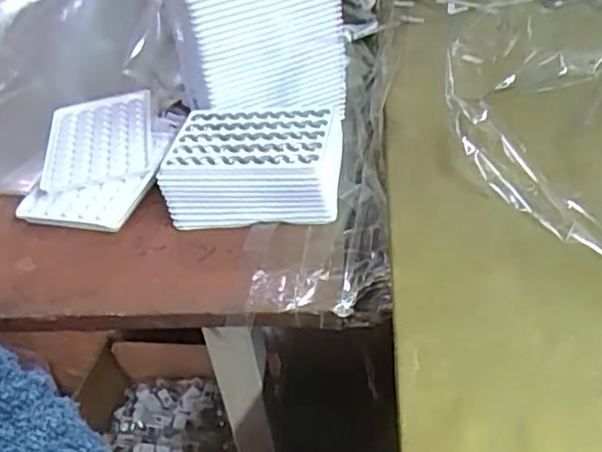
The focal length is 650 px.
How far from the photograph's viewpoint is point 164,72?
692 mm

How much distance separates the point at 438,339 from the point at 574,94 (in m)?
0.260

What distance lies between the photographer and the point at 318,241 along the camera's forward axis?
1.577 feet

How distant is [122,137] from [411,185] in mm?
276

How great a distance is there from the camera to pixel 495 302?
13.84 inches

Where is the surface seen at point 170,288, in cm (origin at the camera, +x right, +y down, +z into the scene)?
(-9.1, 4.3, 45.4)

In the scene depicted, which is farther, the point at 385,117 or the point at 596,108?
the point at 385,117

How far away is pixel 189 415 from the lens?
37.49 inches

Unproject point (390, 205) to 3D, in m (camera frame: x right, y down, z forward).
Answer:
(0.064, -0.015, 0.468)

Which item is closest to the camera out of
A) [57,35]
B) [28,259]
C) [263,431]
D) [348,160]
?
[28,259]

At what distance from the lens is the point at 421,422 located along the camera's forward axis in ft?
0.985

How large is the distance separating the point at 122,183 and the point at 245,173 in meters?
0.133

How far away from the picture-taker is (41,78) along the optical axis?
0.719 meters

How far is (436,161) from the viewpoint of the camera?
485 mm

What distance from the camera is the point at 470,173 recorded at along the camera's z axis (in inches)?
17.89

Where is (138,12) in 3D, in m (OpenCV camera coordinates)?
(-0.169, -0.221, 0.681)

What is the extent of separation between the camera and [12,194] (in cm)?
56.6

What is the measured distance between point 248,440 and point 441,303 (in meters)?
0.345

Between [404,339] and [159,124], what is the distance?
1.250ft

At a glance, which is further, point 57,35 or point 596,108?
point 57,35

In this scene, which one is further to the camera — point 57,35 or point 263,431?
point 57,35

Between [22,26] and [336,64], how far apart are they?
1.408ft

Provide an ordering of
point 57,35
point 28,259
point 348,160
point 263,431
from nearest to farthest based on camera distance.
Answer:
1. point 28,259
2. point 348,160
3. point 263,431
4. point 57,35
